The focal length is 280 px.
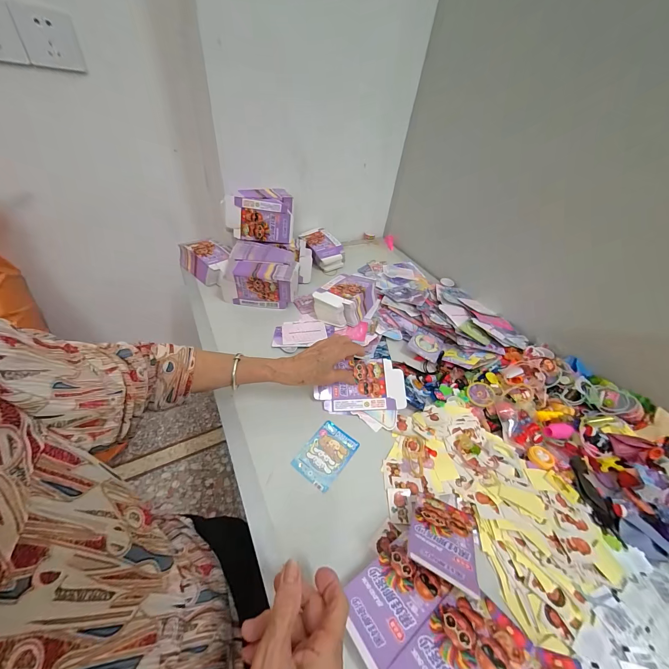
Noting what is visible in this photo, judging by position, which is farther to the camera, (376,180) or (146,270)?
(146,270)

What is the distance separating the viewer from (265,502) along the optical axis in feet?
1.17

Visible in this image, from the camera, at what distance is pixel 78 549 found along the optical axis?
180 millimetres

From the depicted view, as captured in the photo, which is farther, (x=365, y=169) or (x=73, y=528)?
(x=365, y=169)

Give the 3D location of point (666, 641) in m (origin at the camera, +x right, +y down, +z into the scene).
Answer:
(0.327, 0.302, 0.279)

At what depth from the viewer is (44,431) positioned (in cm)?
18.1

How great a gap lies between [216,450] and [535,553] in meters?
0.96

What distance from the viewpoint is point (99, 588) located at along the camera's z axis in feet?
0.61

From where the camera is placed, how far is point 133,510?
23.6 cm

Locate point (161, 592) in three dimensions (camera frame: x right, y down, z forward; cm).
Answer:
(-13.9, 20.7, 22.8)

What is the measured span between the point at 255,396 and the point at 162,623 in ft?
0.89

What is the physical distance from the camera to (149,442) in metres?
1.00

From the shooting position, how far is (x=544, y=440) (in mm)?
447

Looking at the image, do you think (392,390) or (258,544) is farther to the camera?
(392,390)

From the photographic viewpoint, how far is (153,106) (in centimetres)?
67.5

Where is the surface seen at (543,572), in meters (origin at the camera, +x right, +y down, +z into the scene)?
(0.236, 0.268, 0.320)

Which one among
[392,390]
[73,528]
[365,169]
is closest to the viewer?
[73,528]

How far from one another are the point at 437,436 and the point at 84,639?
411 mm

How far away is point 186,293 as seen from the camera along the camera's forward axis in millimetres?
957

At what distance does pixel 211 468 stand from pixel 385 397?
31.50 inches

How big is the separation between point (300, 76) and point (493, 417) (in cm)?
65.5

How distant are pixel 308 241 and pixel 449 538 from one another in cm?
69.5

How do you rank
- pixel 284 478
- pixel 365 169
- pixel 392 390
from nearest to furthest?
pixel 284 478 → pixel 392 390 → pixel 365 169
